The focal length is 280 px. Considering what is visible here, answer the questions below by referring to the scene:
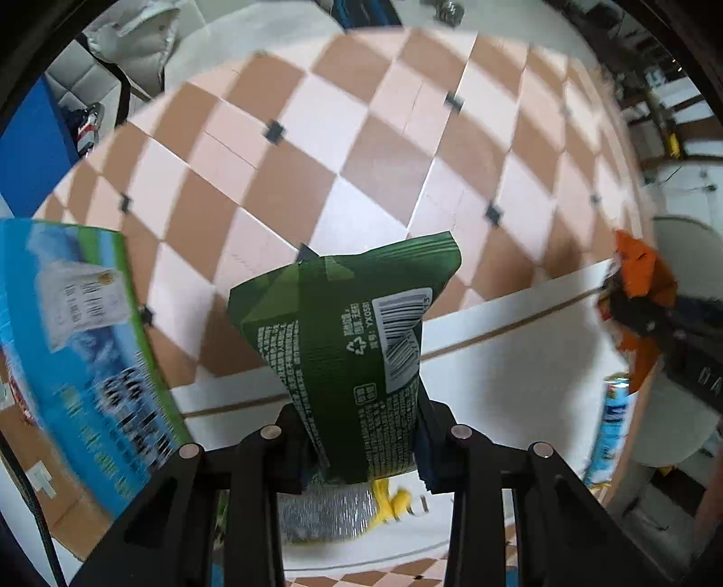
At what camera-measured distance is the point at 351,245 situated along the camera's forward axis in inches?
6.33

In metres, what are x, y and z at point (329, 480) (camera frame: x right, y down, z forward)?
(-0.011, 0.061, 0.084)

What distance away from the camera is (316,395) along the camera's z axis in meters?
0.066

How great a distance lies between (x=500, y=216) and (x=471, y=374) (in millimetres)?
114

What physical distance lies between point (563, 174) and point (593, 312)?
0.411 ft

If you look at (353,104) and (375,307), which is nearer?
(375,307)

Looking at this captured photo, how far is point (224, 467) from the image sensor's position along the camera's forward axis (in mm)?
62

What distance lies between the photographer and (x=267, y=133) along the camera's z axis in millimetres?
143

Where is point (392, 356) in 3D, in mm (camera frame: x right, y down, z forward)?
(8, 11, 65)

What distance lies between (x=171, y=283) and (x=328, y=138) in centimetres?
14.1

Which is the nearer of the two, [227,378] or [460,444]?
[460,444]

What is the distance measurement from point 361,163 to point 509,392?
7.75 inches

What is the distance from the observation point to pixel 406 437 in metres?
0.080

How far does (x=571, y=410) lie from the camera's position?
0.649 feet

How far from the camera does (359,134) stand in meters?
0.148

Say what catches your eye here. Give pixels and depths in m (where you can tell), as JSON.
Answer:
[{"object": "blue tube", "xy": [610, 425]}, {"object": "green snack bag", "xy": [348, 343], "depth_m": 0.063}]

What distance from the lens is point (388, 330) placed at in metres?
0.064
